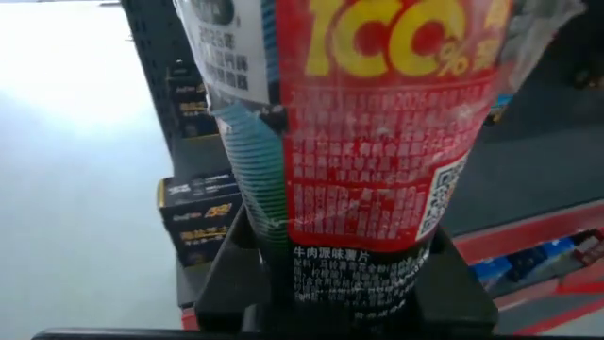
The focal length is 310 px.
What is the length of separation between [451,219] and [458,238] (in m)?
0.028

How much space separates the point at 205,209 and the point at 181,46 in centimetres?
24.4

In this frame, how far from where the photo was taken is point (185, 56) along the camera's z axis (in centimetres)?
40.8

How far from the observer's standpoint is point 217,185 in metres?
0.277

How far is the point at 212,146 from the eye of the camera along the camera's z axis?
46.5 cm

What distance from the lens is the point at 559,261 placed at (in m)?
0.870

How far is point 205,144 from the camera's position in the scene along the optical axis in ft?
1.521

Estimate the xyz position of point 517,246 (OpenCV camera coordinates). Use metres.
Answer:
(0.337, 0.111, 0.472)

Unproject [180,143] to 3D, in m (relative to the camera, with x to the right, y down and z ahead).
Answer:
(-0.177, -0.046, 0.455)

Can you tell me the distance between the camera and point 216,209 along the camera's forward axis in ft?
0.914

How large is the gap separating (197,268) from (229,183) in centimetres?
11.0

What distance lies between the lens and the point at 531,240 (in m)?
0.474

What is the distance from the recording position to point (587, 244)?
0.879 metres

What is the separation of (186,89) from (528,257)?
2.934ft

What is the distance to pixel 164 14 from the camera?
36.9cm

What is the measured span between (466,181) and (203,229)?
1.345ft

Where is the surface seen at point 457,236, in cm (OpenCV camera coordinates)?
(20.9, 8.3, 40.8)
